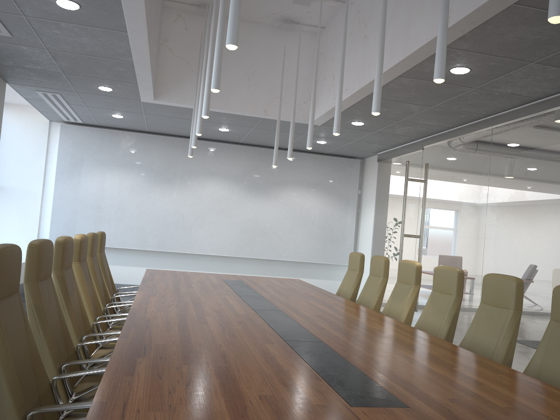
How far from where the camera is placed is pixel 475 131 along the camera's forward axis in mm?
7674

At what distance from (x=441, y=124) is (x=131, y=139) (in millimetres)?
6328

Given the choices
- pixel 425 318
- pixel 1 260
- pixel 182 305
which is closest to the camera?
pixel 1 260

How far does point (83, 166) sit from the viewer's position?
10618 millimetres

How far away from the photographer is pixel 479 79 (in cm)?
580

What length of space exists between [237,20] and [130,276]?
8.91 metres

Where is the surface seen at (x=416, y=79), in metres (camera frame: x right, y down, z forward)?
(1.59, -1.52, 5.97)

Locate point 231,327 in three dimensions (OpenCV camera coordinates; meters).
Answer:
(-0.34, 0.82, 3.57)

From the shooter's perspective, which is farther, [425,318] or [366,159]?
[366,159]

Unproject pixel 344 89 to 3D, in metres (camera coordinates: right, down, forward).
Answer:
(0.90, -1.68, 7.09)

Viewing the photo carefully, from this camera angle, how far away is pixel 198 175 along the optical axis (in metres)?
11.1

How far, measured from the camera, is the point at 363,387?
2392 mm

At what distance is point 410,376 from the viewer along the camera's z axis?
2.67m

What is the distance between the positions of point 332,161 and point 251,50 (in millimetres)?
4089

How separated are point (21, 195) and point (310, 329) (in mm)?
8822

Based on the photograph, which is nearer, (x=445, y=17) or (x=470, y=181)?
(x=445, y=17)

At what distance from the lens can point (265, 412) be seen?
6.38 feet

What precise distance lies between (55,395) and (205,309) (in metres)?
1.58

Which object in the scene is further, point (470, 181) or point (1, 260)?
point (470, 181)

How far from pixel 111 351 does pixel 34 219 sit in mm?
7638

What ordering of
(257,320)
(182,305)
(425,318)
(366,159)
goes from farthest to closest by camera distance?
1. (366,159)
2. (425,318)
3. (182,305)
4. (257,320)

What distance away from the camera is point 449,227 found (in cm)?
815

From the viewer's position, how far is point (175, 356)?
264 centimetres
